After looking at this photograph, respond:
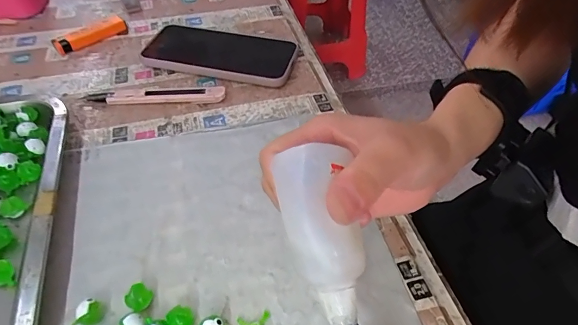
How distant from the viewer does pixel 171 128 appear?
1.193 ft

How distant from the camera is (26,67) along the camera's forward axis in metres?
0.428

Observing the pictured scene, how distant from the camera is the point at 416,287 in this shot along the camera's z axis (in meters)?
0.256

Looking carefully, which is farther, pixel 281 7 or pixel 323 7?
pixel 323 7

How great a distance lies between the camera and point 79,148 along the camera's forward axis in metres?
0.344

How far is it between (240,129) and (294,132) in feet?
0.520

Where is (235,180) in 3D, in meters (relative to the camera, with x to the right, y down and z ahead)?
(-0.043, 0.015, 0.322)

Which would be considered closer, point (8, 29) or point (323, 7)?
point (8, 29)

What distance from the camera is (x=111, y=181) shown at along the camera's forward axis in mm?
320

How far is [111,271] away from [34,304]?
0.046 meters

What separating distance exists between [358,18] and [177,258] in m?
1.601

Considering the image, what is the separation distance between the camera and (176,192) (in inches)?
12.19

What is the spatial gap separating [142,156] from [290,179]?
0.205m

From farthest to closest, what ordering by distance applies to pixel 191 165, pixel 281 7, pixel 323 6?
pixel 323 6 > pixel 281 7 > pixel 191 165

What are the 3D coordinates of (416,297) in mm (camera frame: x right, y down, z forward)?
(81, 86, 252)

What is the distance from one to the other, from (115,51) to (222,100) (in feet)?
0.537

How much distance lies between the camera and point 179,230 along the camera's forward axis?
11.26 inches

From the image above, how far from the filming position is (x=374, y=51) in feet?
6.622

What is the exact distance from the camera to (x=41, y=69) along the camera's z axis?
16.90 inches

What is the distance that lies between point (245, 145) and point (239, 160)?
0.055 ft

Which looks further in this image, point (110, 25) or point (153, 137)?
point (110, 25)

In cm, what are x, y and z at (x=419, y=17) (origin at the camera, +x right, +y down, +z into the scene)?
(78.4, -87.1, 236.3)

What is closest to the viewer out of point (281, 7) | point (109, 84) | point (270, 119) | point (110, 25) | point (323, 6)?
point (270, 119)
